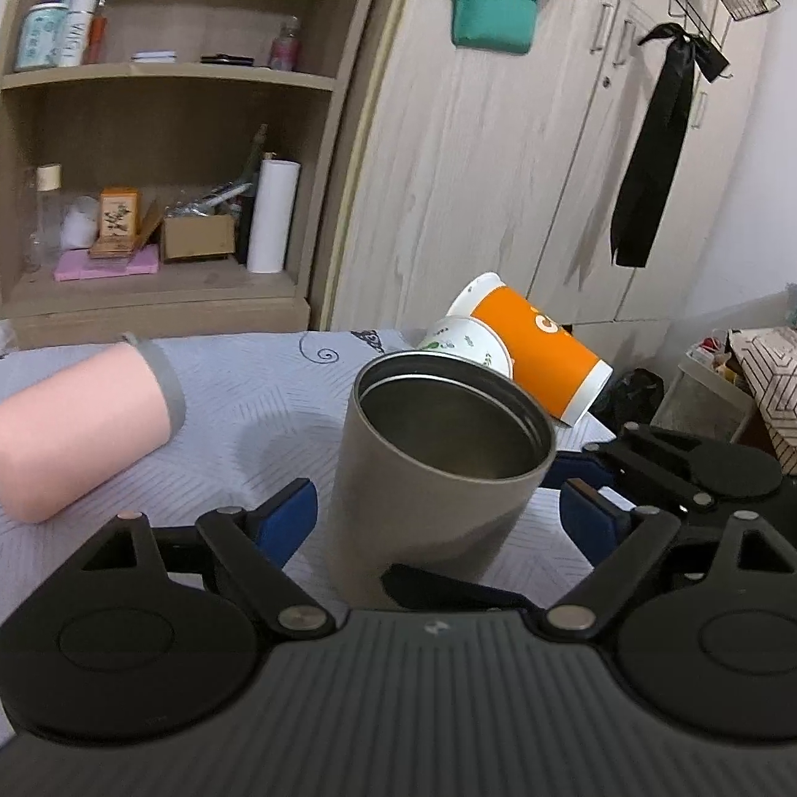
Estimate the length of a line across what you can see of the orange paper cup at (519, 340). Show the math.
Real size ≈ 14.3 cm
Edges: (461, 293), (593, 400)
Apparent size = √((593 - 461)² + (400 - 293)²) = 170 px
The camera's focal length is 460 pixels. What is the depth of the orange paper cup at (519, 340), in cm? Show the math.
Distance = focal length · real size / apparent size = 460 · 14.3 / 170 = 38.7 cm
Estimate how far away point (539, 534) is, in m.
0.265
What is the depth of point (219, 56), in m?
0.530
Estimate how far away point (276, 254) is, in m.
0.690
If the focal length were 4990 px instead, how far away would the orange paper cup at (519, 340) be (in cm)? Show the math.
Distance = focal length · real size / apparent size = 4990 · 14.3 / 170 = 419.7 cm
